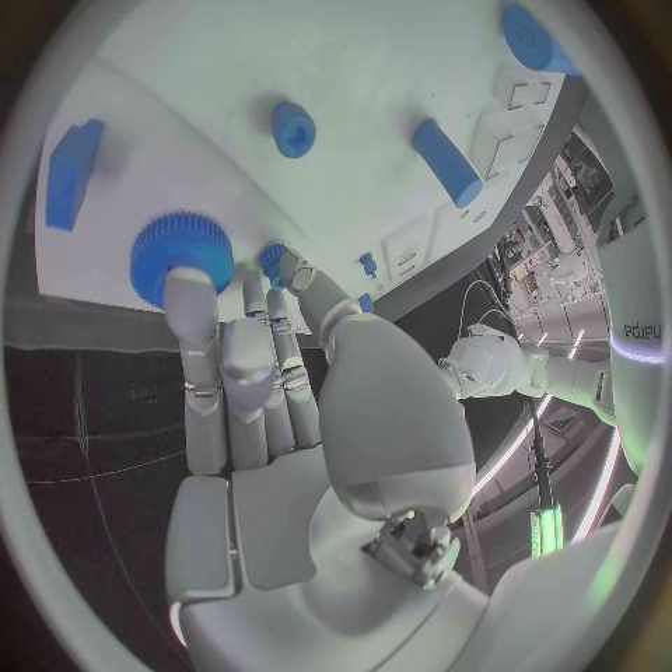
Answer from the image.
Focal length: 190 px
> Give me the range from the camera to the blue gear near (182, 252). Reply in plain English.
It's roughly 0.068 m from the lens.
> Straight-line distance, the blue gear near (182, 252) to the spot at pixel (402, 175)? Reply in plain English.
Estimated: 0.126 m.
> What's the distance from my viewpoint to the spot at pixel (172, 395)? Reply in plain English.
Somewhere near 0.482 m.
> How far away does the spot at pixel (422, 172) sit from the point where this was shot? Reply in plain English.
That's 0.100 m.
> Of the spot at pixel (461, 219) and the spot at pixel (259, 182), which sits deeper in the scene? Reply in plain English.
The spot at pixel (461, 219) is the farther one.
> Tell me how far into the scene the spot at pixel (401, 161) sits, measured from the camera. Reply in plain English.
Its depth is about 0.085 m.
